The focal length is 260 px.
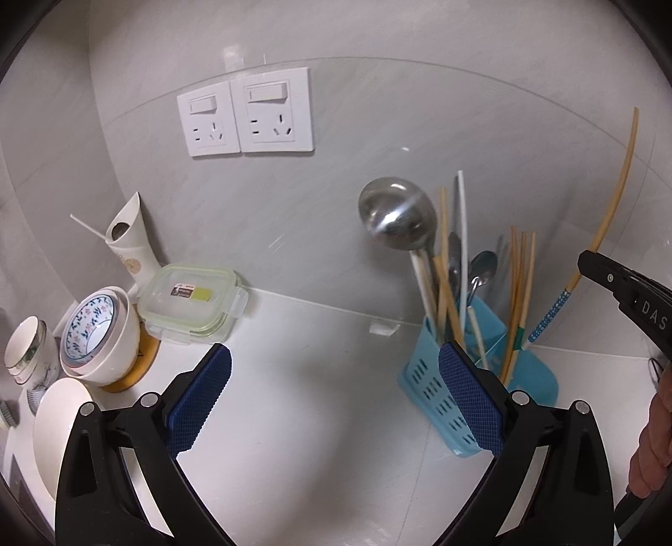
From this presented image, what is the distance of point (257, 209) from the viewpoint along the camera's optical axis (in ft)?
1.029

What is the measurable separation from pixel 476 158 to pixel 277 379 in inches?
13.63

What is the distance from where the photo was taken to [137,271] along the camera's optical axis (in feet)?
1.283

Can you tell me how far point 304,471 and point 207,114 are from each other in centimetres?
42.3

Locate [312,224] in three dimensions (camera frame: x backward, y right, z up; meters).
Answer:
(-0.304, -0.024, 0.062)

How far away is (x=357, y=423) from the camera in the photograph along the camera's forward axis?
0.278 meters

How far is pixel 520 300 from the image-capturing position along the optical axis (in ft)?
0.651

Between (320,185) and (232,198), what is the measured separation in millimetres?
127

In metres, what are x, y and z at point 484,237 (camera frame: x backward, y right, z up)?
(-0.243, 0.163, 0.042)

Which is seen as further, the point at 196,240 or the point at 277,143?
the point at 196,240

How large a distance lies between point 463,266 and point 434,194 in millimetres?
76

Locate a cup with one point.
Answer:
(29, 357)

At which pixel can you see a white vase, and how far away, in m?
[130, 248], 0.354 m

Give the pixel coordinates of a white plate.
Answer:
[58,423]

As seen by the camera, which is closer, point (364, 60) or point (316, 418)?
point (364, 60)

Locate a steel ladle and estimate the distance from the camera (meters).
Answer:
(395, 218), 0.178 meters

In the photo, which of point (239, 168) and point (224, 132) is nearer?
point (224, 132)

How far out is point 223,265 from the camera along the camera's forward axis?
42.3cm

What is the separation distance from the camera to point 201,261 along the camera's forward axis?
1.436 ft

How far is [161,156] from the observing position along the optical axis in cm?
28.8

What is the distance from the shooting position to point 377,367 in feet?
1.091

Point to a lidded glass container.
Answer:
(188, 302)

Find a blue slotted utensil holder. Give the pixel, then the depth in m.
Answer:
(423, 390), 0.260 m
